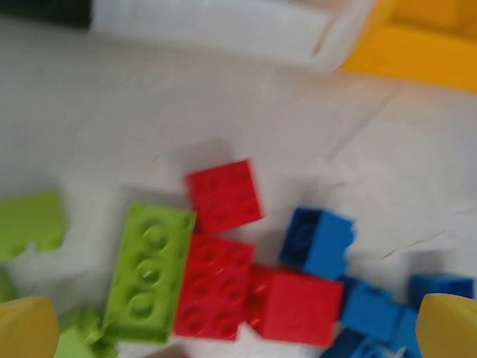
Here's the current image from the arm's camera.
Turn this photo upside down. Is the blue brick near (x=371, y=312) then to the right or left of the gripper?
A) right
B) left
B)
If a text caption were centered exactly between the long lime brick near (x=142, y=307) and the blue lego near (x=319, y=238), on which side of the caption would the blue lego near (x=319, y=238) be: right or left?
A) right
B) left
A)
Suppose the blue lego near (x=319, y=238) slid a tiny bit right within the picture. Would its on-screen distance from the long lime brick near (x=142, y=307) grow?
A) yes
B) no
A)
